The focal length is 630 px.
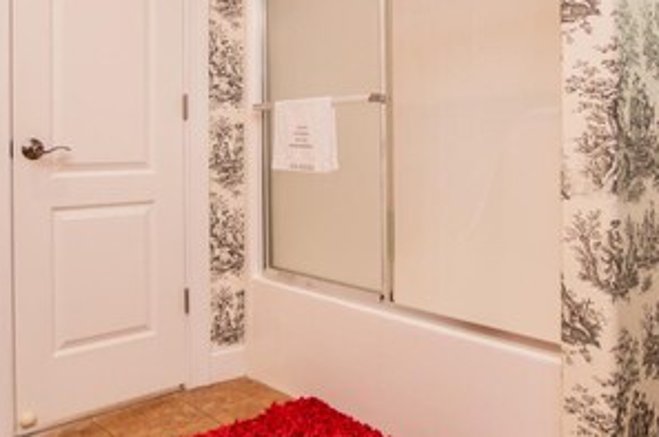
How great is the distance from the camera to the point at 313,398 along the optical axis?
7.55ft

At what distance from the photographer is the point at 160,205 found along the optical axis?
233cm

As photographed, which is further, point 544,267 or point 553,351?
point 544,267

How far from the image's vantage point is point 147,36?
2.22 meters

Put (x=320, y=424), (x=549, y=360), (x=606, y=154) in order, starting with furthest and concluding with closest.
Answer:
(x=320, y=424), (x=549, y=360), (x=606, y=154)

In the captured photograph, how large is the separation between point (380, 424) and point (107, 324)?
978 millimetres

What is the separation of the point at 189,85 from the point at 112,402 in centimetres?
115

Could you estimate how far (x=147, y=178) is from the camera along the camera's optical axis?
228 centimetres

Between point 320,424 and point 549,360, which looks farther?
point 320,424

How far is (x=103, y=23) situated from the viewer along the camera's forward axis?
2.11m

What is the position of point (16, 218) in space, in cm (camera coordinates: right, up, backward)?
(-98, 1, -201)

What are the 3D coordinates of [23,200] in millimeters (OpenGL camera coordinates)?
(-964, 65, -2021)

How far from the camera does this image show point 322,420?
2144 mm

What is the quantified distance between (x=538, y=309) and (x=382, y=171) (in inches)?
34.9

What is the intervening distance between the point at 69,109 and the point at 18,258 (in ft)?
1.63

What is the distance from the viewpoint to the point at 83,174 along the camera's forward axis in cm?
213

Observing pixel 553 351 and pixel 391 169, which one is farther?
pixel 391 169

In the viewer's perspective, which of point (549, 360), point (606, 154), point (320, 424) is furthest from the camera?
point (320, 424)

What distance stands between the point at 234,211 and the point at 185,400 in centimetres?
71

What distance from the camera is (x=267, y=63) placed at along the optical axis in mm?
2482

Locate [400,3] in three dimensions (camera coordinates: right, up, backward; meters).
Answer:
(0.33, 0.99, -2.78)

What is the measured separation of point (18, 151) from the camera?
1999 millimetres

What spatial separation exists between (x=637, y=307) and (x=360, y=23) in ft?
4.25
